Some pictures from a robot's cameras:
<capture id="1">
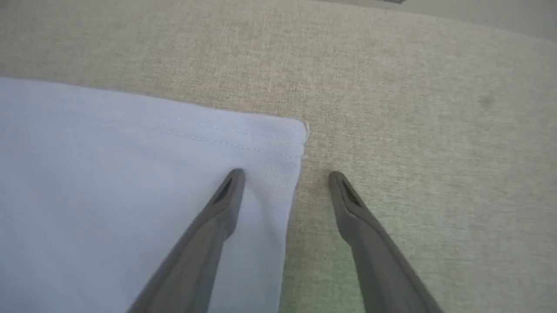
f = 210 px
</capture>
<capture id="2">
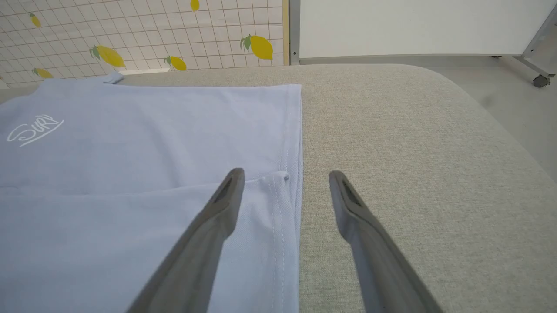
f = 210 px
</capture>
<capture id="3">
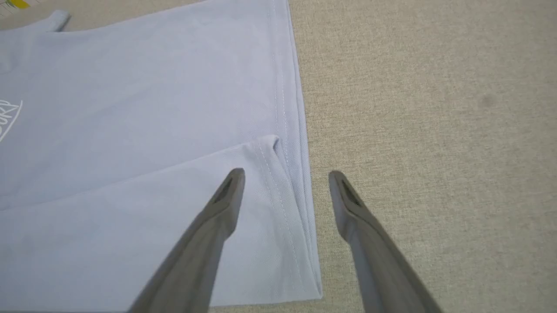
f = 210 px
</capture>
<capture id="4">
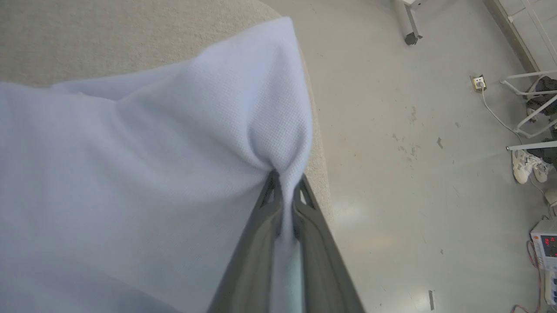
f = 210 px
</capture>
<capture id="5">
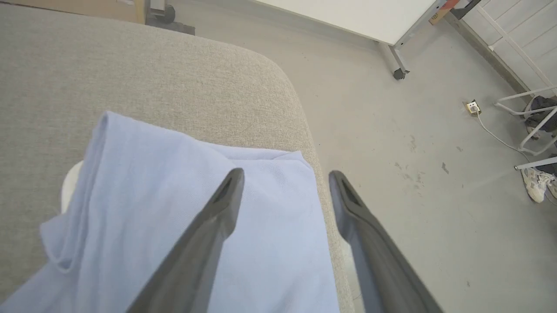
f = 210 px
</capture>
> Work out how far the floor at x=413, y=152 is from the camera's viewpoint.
96.4 centimetres
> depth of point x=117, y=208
12.2 centimetres
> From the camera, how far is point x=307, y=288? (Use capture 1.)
10.4 centimetres
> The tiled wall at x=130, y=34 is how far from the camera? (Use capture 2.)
75.3 centimetres
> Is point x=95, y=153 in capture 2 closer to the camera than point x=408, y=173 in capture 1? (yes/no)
No
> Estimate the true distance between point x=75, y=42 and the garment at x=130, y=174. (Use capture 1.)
10.1 centimetres
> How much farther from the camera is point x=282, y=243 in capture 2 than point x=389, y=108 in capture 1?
3.6 centimetres
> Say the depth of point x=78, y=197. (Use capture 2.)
19.5 centimetres
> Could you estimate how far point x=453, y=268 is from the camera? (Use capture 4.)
86.6 centimetres
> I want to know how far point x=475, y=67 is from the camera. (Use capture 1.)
13.8 centimetres
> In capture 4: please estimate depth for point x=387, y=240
76.4 centimetres
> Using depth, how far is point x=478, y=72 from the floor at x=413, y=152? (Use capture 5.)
143.6 centimetres
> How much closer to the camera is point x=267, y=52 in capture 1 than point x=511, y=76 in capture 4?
140.7 centimetres
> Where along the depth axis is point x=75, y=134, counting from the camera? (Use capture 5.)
17.4 centimetres
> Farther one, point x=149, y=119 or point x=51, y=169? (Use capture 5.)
Point x=149, y=119
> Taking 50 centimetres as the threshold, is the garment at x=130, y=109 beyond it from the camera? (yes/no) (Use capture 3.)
No
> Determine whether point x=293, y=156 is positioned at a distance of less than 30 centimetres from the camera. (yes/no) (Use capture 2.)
Yes
